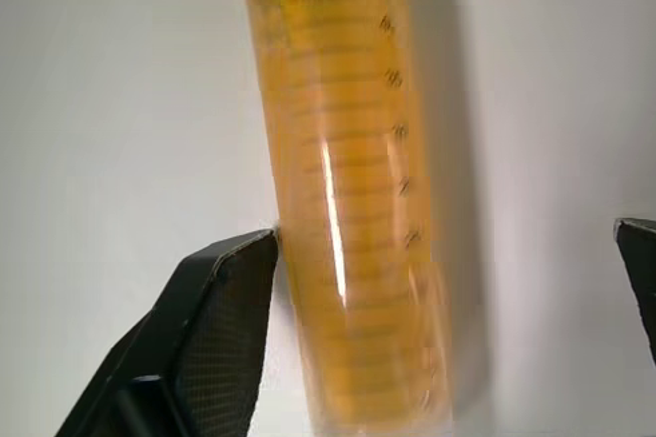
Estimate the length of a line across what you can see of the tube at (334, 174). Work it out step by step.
Physical span ≈ 2.9 cm
Edges: (274, 181), (427, 164)
Span in pixels = √((427 - 274)² + (181 - 164)²) = 154 px
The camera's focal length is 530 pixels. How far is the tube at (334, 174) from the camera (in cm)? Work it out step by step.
Distance = focal length × physical span / span in pixels = 530 × 2.9 / 154 = 10.0 cm
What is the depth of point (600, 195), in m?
0.115
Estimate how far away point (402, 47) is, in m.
0.101
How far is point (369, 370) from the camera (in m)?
0.096
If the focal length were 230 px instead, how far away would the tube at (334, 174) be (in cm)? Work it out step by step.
Distance = focal length × physical span / span in pixels = 230 × 2.9 / 154 = 4.3 cm
